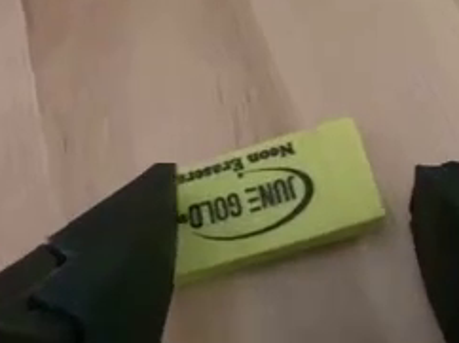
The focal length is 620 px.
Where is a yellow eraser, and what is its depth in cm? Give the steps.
Location: (277, 203)
Edge pixels: (249, 147), (283, 254)
Apparent span = √((283 - 249)² + (254 - 147)²) = 112 px
True span ≈ 2.1 cm
Distance from the camera = focal length · true span / apparent span = 620 · 2.1 / 112 = 11.6 cm
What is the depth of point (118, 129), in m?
0.130
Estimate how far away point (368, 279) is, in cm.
10.7
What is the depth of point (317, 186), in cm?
11.2
